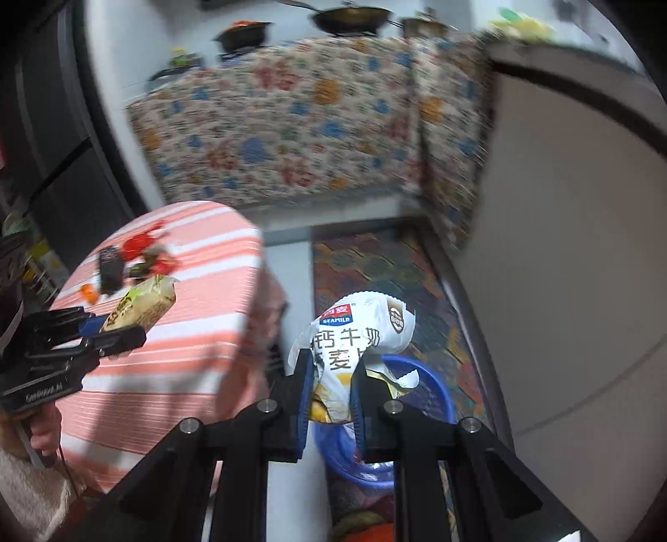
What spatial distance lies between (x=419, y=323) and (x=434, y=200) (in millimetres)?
397

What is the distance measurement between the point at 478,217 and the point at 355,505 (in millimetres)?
792

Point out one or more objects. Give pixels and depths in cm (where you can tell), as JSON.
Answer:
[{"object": "patterned floor mat", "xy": [375, 271], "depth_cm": 94.8}, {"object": "black foam net", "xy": [109, 269]}, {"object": "crumpled white oatmeal packet", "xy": [354, 334], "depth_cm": 12.1}, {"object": "floral-draped counter", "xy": [292, 125], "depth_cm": 66.7}]

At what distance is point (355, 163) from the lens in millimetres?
791

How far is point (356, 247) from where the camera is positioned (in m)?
1.047

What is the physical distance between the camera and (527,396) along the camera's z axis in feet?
1.317

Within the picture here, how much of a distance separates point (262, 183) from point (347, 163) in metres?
0.301

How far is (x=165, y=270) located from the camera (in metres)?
0.372

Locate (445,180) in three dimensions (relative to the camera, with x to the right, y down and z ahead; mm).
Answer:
(314, -297, 608)

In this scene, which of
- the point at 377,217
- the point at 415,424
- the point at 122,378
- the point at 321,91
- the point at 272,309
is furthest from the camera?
the point at 377,217

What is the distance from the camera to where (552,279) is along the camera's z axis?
335 millimetres

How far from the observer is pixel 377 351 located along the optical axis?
0.125 meters

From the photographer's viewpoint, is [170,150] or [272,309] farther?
[170,150]

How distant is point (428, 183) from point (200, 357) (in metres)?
0.794

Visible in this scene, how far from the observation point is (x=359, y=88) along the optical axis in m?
0.582

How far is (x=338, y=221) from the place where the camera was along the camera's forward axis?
1.008 m

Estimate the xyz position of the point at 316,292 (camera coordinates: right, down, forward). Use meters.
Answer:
(-0.051, 0.009, 0.916)
